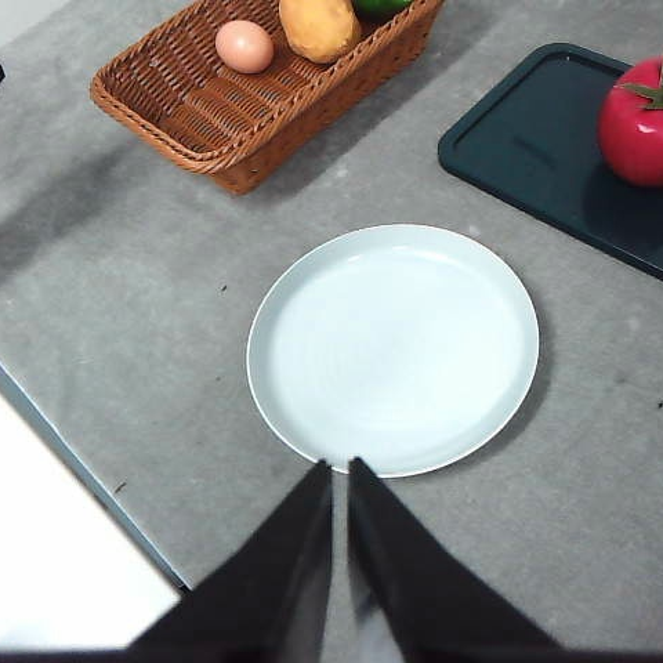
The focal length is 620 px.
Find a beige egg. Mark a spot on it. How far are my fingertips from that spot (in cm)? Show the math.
Where the fingertips would meet: at (341, 479), depth ≈ 12.3 cm
Beige egg: at (245, 47), depth ≈ 54.9 cm
Forward = object depth − fingertip depth = 54.9 − 12.3 = 42.6 cm
Right of the fingertips ≈ -8.2 cm
Down from the fingertips ≈ -27.8 cm
Straight-line distance = √(forward² + right² + down²) = √(42.6² + (-8.2)² + (-27.8)²) = 51.5 cm
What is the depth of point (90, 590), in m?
0.367
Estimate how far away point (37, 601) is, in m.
0.370
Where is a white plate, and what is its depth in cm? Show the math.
Location: (391, 348)
Edge pixels: (247, 350), (537, 350)
Size in the image = 537 − 247 = 290 px
Physical size ≈ 18.4 cm
Distance = focal length × physical size / size in the image = 620 × 18.4 / 290 = 39.3 cm
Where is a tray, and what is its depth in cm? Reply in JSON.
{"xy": [524, 144], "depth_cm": 47.5}
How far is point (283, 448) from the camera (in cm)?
38.8
